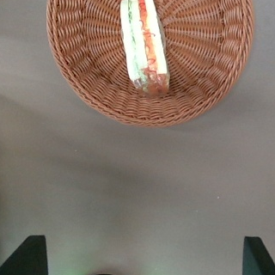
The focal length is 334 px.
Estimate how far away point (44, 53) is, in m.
0.55
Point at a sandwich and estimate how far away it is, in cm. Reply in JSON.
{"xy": [145, 44], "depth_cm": 43.3}
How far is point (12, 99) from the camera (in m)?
0.59
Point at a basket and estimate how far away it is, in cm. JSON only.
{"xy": [217, 27], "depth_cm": 50.1}
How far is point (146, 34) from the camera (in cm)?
44.0
